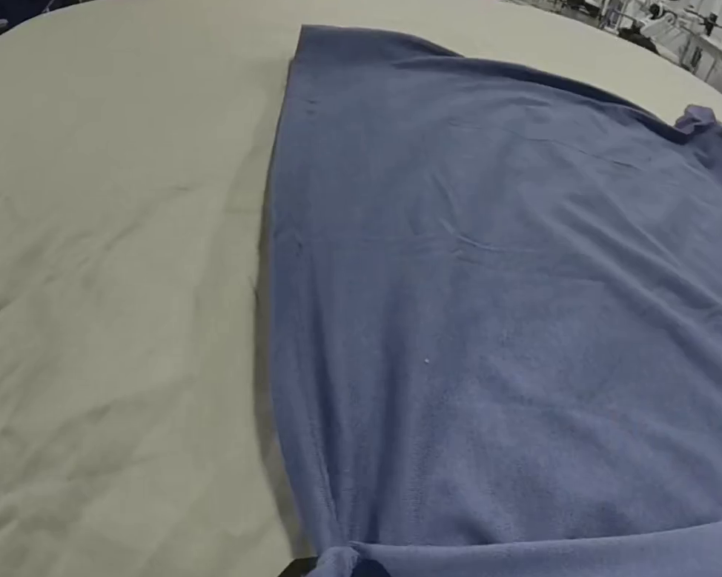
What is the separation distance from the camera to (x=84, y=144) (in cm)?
24.0

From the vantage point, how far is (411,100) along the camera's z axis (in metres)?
0.302

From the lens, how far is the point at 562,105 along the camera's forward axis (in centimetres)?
35.3

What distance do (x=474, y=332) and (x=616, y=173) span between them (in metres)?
0.217

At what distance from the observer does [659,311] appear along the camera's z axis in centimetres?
21.8

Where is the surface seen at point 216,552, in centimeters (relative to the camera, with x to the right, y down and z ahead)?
(-4.8, 8.5, 11.3)

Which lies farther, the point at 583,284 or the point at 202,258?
the point at 583,284

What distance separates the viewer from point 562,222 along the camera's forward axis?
0.246m

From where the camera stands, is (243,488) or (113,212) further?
(113,212)

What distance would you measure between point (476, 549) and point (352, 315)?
0.111 metres

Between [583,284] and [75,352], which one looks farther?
[583,284]

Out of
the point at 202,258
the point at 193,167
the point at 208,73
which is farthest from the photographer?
the point at 208,73

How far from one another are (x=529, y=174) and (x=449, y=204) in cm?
7.5

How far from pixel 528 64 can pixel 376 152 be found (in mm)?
321

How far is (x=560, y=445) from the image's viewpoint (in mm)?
165

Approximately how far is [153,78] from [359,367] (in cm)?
32.1

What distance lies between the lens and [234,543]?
4.57 inches

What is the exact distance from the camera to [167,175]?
21.4 cm

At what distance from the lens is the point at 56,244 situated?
0.174m

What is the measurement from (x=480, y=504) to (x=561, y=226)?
17.7cm

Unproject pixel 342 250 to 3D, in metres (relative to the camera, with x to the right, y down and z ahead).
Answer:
(-0.009, -0.019, 0.209)

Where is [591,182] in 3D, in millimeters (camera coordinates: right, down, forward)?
(167, -84, 278)

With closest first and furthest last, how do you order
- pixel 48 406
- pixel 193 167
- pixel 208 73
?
pixel 48 406, pixel 193 167, pixel 208 73
